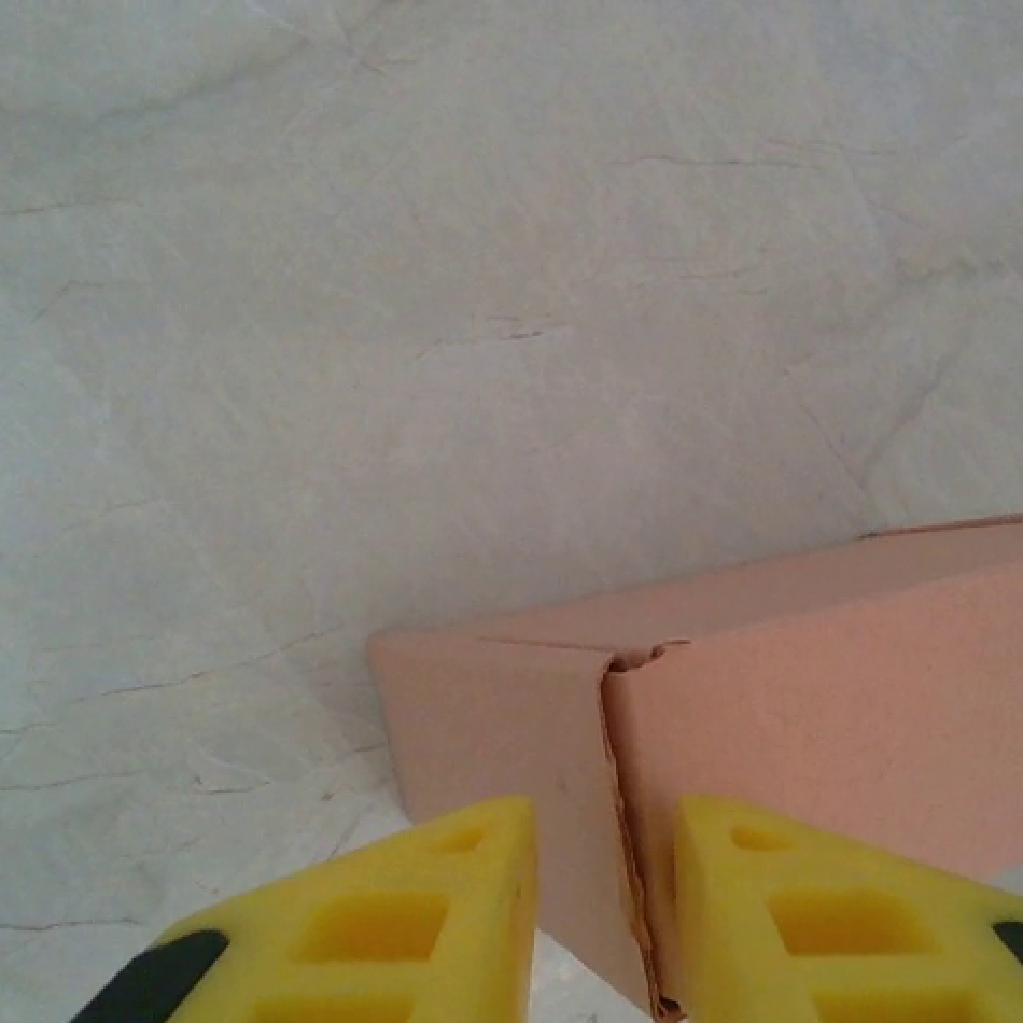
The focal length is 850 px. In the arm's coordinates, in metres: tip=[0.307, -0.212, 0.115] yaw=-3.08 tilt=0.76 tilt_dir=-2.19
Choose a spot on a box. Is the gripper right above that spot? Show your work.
Box: pixel (957, 694)
Spot straight below the gripper: (602, 838)
Error right in the image ≈ 0.050 m
Error up in the image ≈ 0.014 m
Image right, in the arm's axes = (cos(yaw), sin(yaw)) = (cos(-3.08), sin(-3.08)) = (-0.998, -0.062)
Image up, in the arm's axes = (-sin(yaw), cos(yaw)) = (0.062, -0.998)
Move = error right · image right + error up · image up = 0.050 · (-0.998, -0.062) + 0.014 · (0.062, -0.998) = (-0.049, -0.017) m
New position = tip + move = (0.307, -0.212) + (-0.049, -0.017) = (0.258, -0.229) m
Length of the move = √((-0.049)² + (-0.017)²) = 0.052 m
Lined up (within 0.02 m)? 0.052 ≥ 0.02, so no
